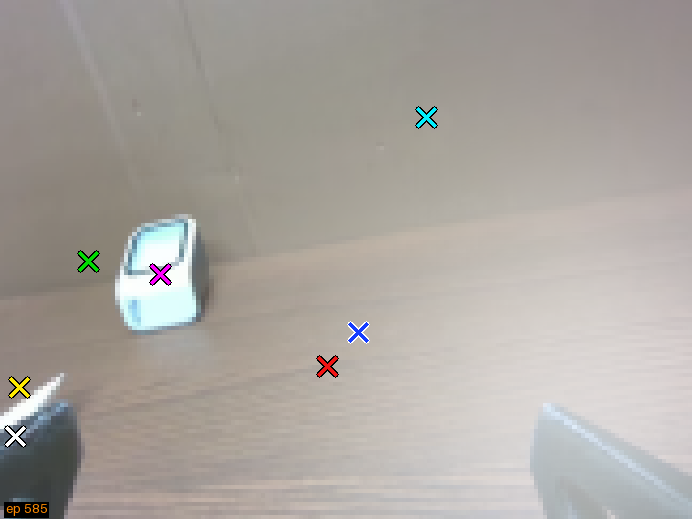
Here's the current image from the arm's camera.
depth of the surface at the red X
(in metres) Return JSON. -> {"value_m": 0.412}
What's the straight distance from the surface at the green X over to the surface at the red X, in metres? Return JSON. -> {"value_m": 0.470}
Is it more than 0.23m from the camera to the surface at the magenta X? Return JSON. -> {"value": true}
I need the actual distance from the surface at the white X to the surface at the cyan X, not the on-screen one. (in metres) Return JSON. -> {"value_m": 0.562}
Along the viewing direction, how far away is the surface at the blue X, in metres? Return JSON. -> {"value_m": 0.451}
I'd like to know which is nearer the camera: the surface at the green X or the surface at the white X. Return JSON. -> {"value": "surface at the white X"}
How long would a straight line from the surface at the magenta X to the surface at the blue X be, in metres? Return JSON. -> {"value_m": 0.231}
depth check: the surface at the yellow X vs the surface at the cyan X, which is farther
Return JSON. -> {"value": "surface at the cyan X"}
